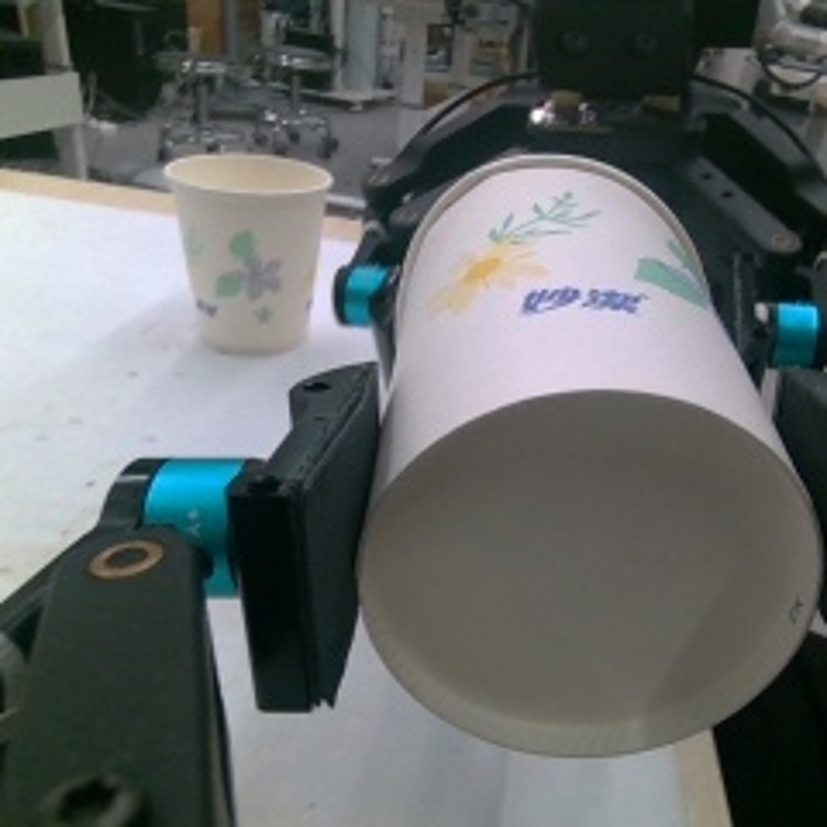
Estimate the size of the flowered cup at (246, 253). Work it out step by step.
Physical size: about 10.1 cm
Opposite edges: (246, 153), (246, 353)
Apparent size = 353 - 153 = 200 px
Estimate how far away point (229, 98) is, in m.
3.548
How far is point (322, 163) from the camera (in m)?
3.276
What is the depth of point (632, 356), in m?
0.081
